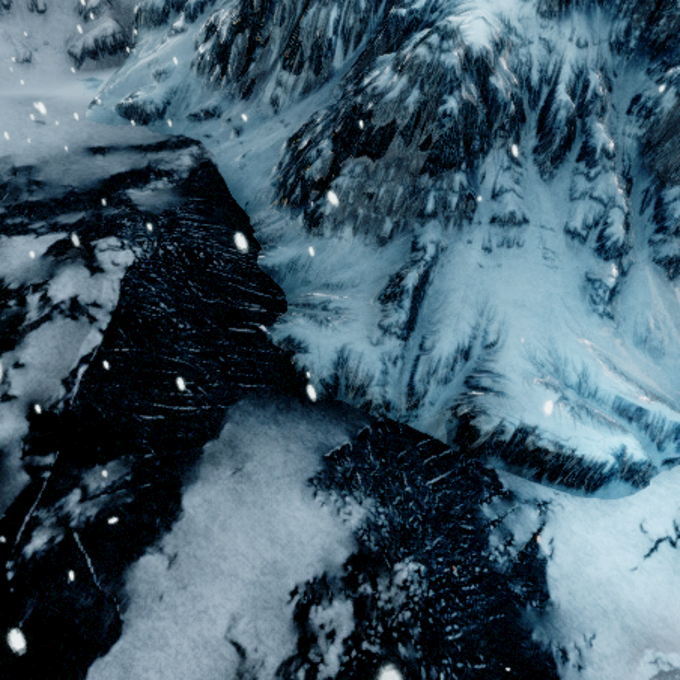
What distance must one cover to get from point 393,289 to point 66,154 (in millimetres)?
6246

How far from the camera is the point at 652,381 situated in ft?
22.4

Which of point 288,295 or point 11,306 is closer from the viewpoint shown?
point 11,306

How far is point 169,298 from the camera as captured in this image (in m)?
5.83

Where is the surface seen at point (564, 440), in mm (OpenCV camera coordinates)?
(2623, 1145, 5594)

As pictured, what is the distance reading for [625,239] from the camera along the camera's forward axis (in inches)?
272

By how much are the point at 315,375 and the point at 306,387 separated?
24 cm

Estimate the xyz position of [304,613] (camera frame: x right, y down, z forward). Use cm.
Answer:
(-30, 241, 451)

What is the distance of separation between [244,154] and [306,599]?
21.9ft

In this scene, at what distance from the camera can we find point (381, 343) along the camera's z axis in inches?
243

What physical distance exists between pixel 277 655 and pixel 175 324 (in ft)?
11.5

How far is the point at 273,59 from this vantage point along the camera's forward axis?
8.19m

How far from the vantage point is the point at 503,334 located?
6.39 metres

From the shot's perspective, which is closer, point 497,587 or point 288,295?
point 497,587

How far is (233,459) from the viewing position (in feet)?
17.5

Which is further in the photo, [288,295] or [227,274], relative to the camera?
[288,295]

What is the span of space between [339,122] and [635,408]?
18.5 feet

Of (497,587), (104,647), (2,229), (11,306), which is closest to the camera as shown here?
(104,647)

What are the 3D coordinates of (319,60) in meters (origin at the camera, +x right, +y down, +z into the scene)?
(-0.33, -4.69, 7.75)

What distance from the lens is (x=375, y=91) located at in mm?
6219

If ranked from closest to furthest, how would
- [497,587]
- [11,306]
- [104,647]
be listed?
1. [104,647]
2. [497,587]
3. [11,306]

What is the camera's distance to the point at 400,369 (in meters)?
6.22

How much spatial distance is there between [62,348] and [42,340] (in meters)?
0.27
